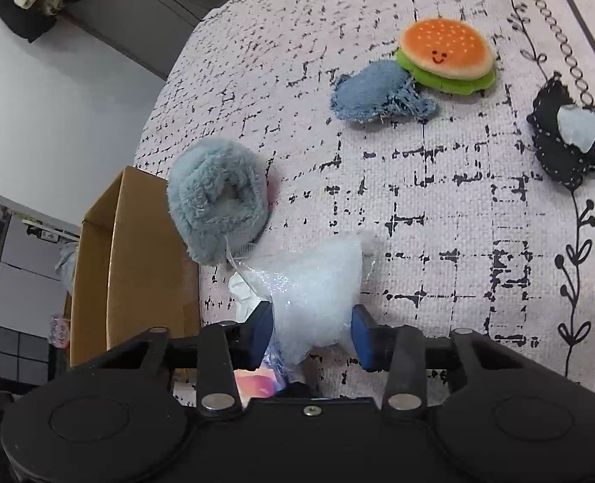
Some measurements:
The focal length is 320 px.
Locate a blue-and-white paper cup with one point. The camera can't see the blue-and-white paper cup from here.
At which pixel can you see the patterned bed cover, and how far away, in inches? [431, 208], 6.6 in
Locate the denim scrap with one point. [380, 93]
